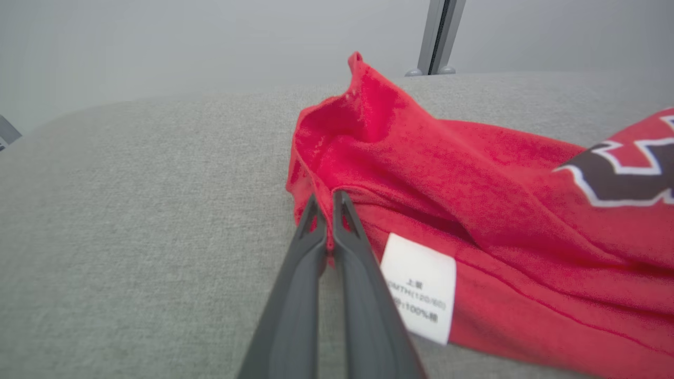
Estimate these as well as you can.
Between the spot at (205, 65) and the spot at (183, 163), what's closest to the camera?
The spot at (183, 163).

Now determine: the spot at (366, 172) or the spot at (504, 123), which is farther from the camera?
The spot at (504, 123).

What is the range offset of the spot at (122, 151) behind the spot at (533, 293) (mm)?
Around 103 mm.

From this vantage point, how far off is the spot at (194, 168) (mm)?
Around 185 mm.

